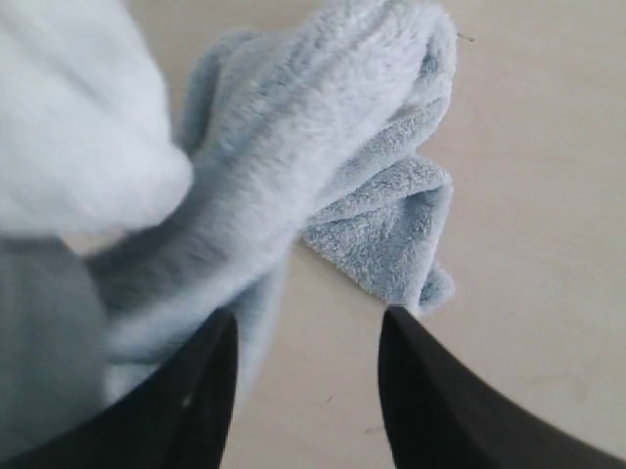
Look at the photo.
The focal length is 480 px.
**Next: the spot at (621,318) or the spot at (208,345), which is closer to the camera?
Options: the spot at (208,345) | the spot at (621,318)**
the spot at (208,345)

**Kindly provide the distance between the spot at (621,318) and the spot at (316,267).
Options: 13.1 in | 8.8 in | 5.9 in**
5.9 in

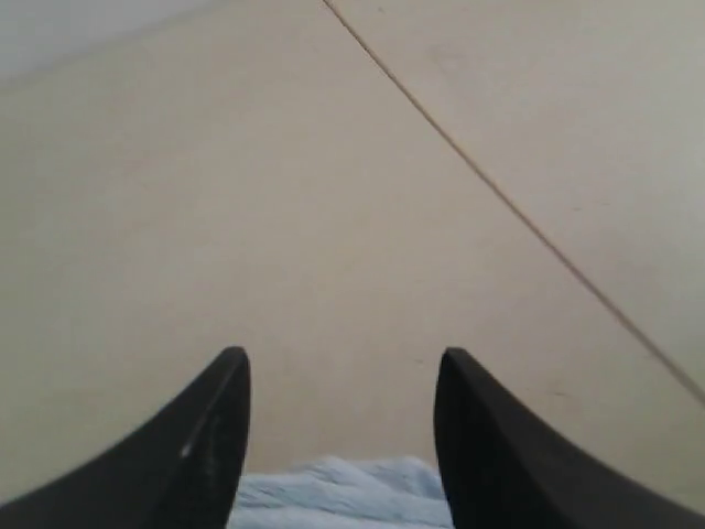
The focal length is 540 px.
**Next: the spot at (197,503) or the spot at (226,143), which is closer to the camera?
Options: the spot at (197,503) | the spot at (226,143)**
the spot at (197,503)

**Kindly provide the distance between the spot at (226,143) and the spot at (197,503).
Options: 14.1 in | 28.4 in**
14.1 in

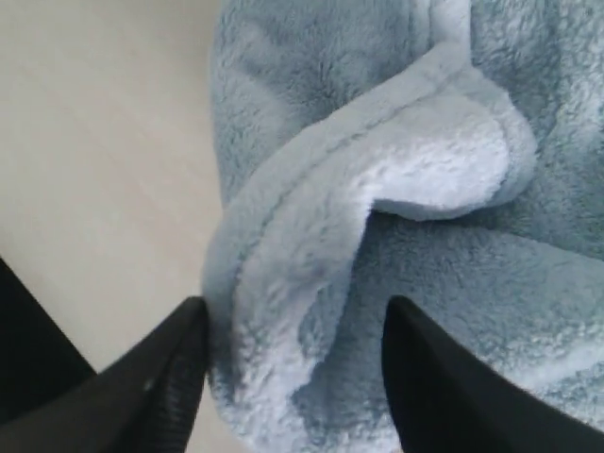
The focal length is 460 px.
**Next: the spot at (565,289) or the spot at (36,100), which is closer to the camera?
Options: the spot at (36,100) | the spot at (565,289)**
the spot at (565,289)

**Kindly provide the distance between the spot at (590,96) and the spot at (110,99).
Options: 7.7 in | 5.4 in**
7.7 in

